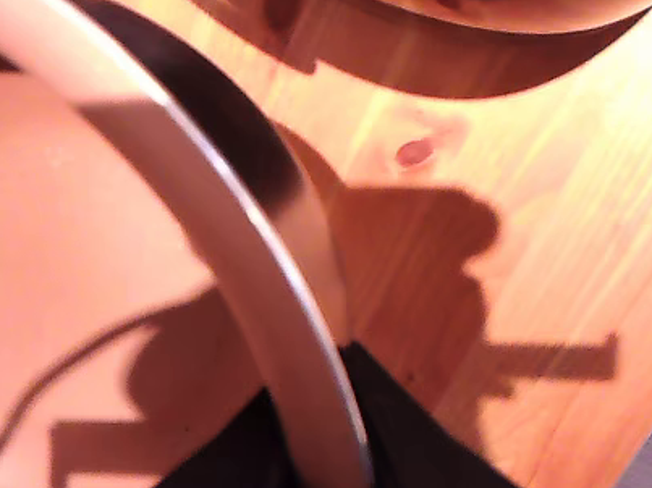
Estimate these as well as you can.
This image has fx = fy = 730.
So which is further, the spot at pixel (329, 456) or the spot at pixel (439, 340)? the spot at pixel (439, 340)
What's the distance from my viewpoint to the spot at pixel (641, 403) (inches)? ~13.7 in
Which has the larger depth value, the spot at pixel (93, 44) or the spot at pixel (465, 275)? the spot at pixel (465, 275)
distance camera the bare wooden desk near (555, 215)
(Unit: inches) ~13.2 in
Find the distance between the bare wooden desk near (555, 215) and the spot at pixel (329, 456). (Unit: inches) ~10.4 in
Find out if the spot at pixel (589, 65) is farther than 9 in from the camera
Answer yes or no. yes
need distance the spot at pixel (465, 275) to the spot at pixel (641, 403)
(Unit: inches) ~3.9 in
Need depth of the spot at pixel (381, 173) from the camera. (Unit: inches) ~13.4 in
